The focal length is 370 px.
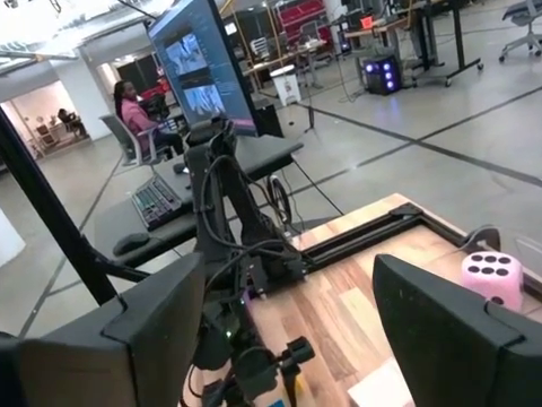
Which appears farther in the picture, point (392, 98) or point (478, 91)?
point (392, 98)

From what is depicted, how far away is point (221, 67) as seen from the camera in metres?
1.027

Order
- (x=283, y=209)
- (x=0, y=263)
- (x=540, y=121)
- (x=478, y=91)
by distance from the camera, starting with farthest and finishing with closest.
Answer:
(x=478, y=91)
(x=0, y=263)
(x=540, y=121)
(x=283, y=209)

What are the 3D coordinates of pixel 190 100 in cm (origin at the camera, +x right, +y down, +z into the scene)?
(-30.9, -39.2, 138.7)

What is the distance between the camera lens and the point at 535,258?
58.7 centimetres

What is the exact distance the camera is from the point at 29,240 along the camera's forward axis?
13.921 ft

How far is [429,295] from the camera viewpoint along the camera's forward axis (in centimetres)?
7.9

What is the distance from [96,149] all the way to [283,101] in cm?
293.9

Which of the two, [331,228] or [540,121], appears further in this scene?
[540,121]

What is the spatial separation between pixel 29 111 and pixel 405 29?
17.922 feet

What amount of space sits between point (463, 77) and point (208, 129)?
4962 mm

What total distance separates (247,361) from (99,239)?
936mm

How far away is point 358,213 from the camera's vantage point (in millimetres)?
1012

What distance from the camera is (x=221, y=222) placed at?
559 mm

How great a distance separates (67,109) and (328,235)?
18.870 ft

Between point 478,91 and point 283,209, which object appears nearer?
point 283,209

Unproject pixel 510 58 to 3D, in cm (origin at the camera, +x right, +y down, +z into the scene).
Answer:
(299.3, -181.5, 470.5)

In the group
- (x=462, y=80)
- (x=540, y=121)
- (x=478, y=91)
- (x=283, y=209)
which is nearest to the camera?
(x=283, y=209)

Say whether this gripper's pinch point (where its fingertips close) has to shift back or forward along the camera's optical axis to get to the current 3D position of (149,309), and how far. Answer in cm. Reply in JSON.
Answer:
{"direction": "back", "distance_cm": 4.0}

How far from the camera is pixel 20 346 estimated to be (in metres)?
0.035

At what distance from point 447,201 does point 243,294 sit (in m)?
2.308

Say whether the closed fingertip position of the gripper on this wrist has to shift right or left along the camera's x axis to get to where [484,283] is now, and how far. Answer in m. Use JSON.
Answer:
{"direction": "right", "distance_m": 0.325}

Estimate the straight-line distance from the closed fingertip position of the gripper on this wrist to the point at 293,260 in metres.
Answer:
0.753

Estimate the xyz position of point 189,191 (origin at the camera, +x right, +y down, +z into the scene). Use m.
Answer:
(-0.274, -0.039, 1.215)

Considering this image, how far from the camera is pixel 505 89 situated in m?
3.866

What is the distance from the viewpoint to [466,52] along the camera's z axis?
17.327 ft

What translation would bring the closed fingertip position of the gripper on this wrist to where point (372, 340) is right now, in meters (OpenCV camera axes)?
(0.169, 0.220, 0.536)
